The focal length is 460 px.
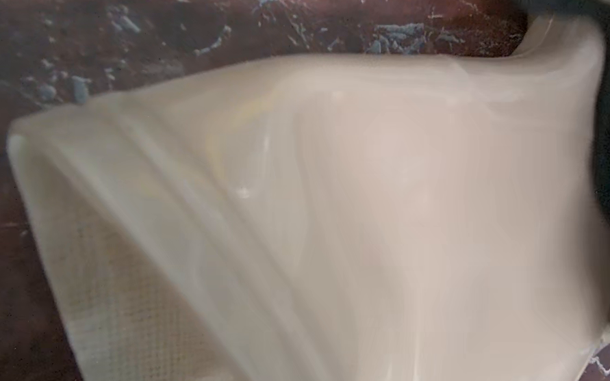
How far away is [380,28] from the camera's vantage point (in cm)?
19.4

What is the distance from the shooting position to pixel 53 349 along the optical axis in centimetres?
13.4

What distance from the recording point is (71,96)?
0.139 m

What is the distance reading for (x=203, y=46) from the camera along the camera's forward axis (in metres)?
0.158

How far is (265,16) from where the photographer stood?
169mm

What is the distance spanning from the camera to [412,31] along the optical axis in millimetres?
203

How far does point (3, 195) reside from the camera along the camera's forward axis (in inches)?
5.15

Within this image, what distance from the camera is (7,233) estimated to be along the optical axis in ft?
0.429

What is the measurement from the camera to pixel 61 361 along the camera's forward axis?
0.135m
